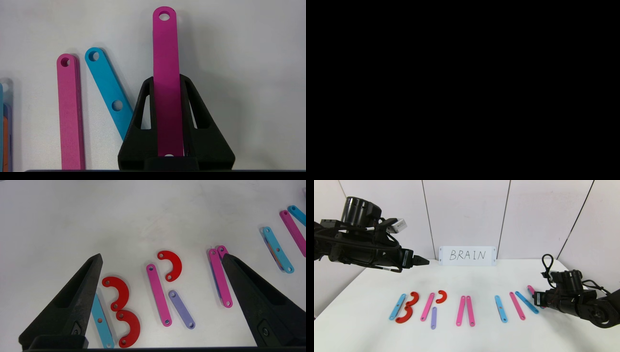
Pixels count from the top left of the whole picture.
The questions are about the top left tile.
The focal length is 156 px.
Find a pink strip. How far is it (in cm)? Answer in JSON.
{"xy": [167, 78], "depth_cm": 12.0}
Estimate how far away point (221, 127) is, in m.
0.135
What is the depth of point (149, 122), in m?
0.141
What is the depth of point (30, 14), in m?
0.162
